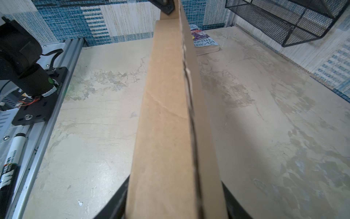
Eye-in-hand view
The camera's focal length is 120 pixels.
Query: How much further along its pointing direction must the tool tip go to reach the level of the box seen at (166, 113) in inches? Answer in JSON.
Result: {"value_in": 0.5}
Query: So if I just push forward from here, do I pass within 0.8 in of the box seen at (166, 113)? Answer in JSON.
Result: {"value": false}
